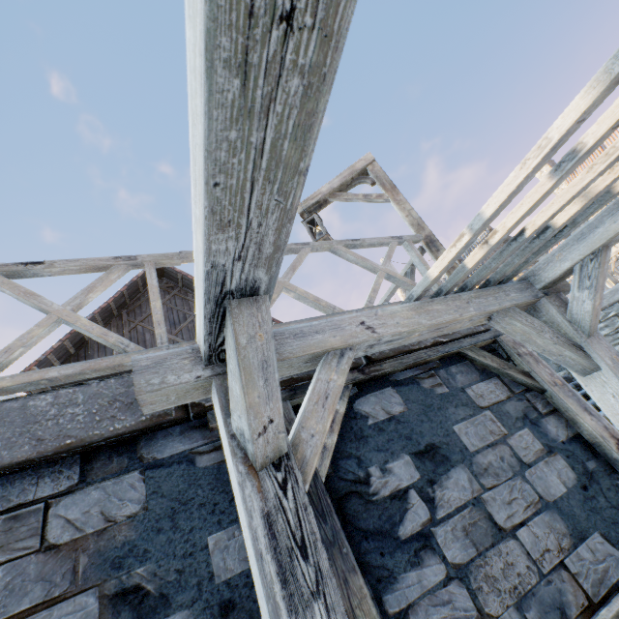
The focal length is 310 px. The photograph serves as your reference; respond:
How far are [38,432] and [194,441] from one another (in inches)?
34.1

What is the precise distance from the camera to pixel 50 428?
1798mm

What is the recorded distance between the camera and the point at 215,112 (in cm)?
60

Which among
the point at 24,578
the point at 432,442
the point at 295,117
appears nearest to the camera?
the point at 295,117

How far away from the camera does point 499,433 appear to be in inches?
105

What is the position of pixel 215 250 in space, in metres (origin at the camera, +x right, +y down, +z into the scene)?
(-0.27, -0.17, 0.90)

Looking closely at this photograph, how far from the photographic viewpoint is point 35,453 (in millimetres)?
1717

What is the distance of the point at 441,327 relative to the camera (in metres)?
2.23

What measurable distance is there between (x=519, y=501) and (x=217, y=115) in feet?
9.85

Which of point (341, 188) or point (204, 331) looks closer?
point (204, 331)

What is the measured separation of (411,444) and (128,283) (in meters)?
8.38

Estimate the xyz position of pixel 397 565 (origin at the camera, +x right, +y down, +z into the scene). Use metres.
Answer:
(0.53, 1.54, 1.86)

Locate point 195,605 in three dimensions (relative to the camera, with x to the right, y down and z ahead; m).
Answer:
(-0.58, 1.51, 1.57)

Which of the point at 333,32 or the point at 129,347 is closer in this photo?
the point at 333,32

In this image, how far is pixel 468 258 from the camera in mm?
2029

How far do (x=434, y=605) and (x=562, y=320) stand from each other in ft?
7.33

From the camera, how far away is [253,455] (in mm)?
1276

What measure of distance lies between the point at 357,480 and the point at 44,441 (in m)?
1.93

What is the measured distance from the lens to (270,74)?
1.92ft

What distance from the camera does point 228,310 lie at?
114cm

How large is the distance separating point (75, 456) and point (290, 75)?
2.37 meters

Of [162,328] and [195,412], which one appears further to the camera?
[162,328]

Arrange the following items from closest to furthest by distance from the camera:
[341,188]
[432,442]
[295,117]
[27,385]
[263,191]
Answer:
[295,117] < [263,191] < [27,385] < [432,442] < [341,188]
